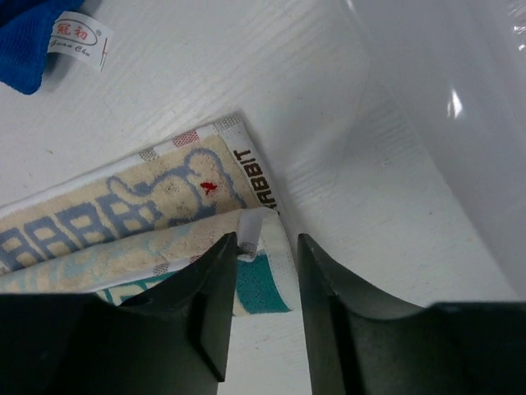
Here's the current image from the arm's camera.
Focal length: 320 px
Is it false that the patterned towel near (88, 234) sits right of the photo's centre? Yes
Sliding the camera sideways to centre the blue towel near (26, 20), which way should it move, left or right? Left
